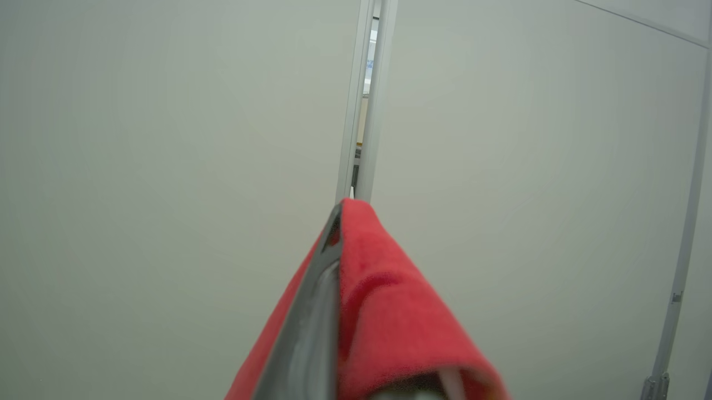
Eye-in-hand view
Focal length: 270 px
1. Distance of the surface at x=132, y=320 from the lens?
21.0 in
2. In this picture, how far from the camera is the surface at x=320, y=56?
22.0 in
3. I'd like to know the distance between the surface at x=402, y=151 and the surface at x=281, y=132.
10.5 in
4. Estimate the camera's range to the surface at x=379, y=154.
23.8 in
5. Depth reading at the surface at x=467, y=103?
24.8 in
